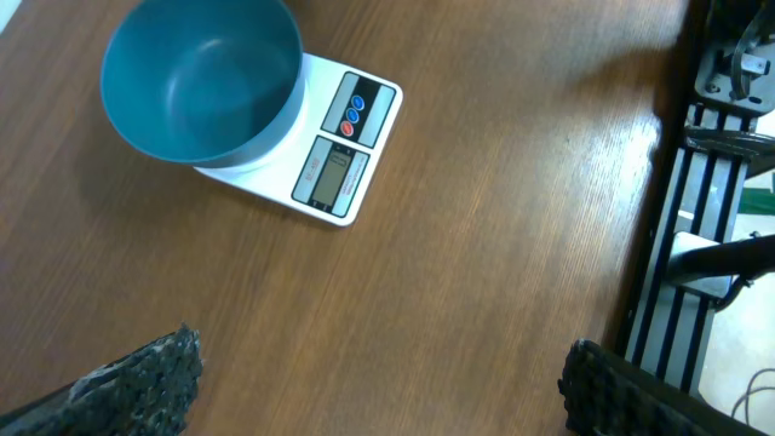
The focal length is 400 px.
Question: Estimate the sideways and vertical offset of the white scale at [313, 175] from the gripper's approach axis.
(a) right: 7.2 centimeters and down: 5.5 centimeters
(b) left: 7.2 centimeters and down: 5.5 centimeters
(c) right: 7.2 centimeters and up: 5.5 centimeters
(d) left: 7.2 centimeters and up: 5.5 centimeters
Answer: b

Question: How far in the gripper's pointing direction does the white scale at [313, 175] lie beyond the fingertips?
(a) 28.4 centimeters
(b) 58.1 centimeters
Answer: a

